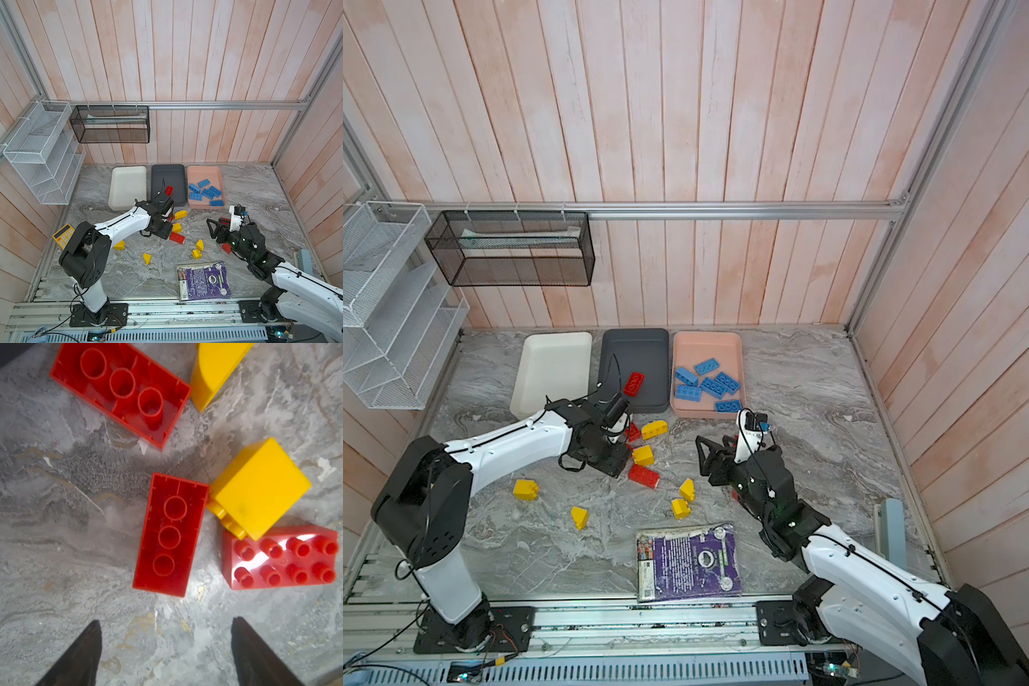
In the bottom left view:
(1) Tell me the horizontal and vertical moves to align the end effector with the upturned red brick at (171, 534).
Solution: 4 mm to the right / 28 mm up
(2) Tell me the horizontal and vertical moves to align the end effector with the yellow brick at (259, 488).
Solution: 47 mm to the right / 56 mm up
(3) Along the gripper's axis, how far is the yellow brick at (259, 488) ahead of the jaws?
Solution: roughly 32 mm
